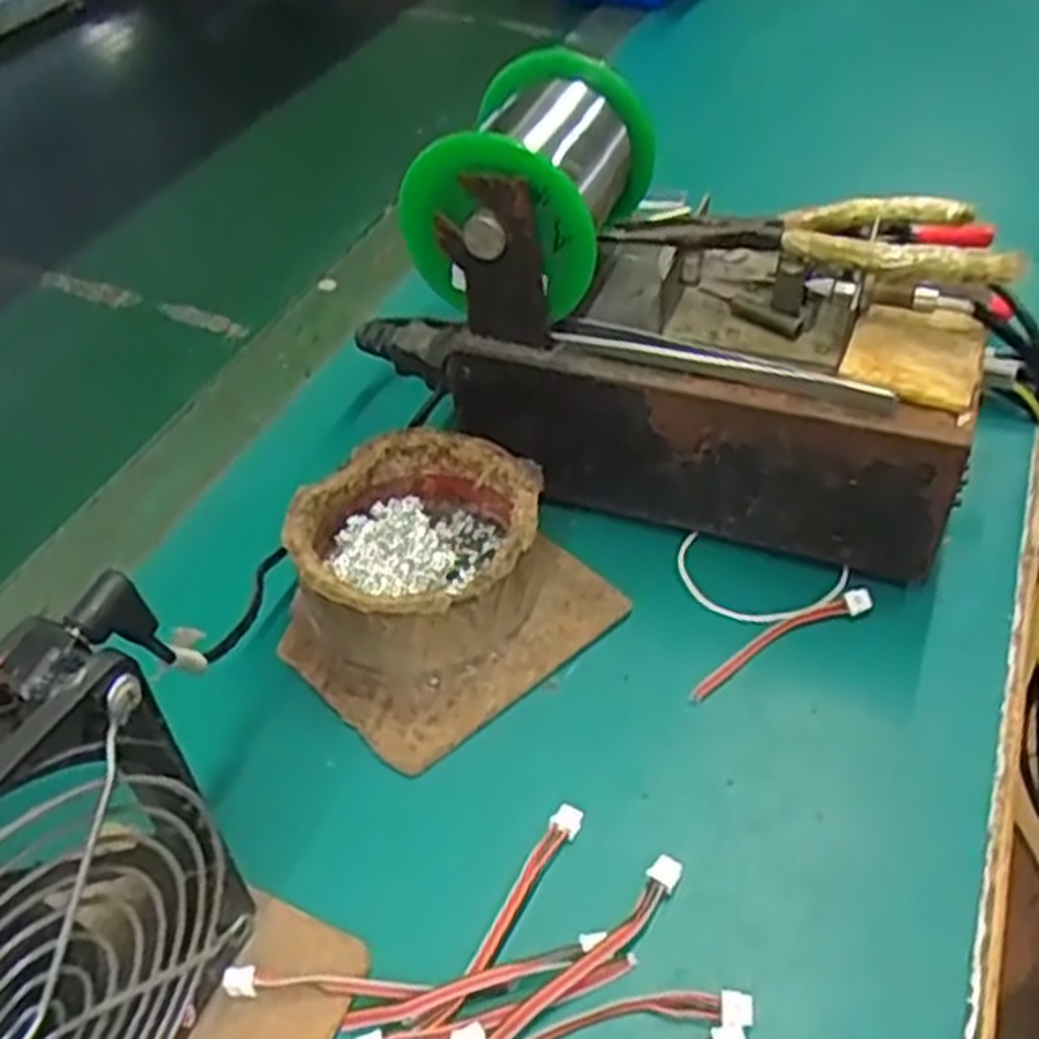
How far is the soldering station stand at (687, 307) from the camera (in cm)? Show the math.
Endpoints: (400, 205), (975, 431)
True size ≈ 23.0 cm
Apparent size = √((975 − 400)² + (431 − 205)²) = 618 px
Focal length ≈ 1030 px
Depth = focal length × true size ÷ apparent size = 1030 × 23.0 ÷ 618 = 38.3 cm
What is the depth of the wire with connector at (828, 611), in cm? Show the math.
Endpoints: (692, 692), (871, 597)
True size ≈ 6.9 cm
Apparent size = √((871 − 692)² + (692 − 597)²) = 203 px
Depth = focal length × true size ÷ apparent size = 1030 × 6.9 ÷ 203 = 35.0 cm
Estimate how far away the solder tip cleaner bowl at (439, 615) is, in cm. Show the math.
Endpoints: (282, 538), (537, 538)
True size ≈ 9.0 cm
Apparent size = 537 − 282 = 255 px
Depth = focal length × true size ÷ apparent size = 1030 × 9.0 ÷ 255 = 36.4 cm
